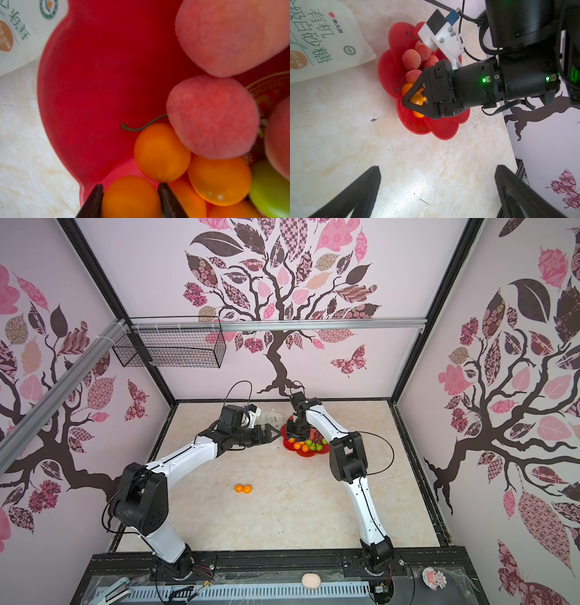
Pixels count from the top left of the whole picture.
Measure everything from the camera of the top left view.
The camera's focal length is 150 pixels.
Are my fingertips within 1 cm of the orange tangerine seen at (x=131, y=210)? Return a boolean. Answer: False
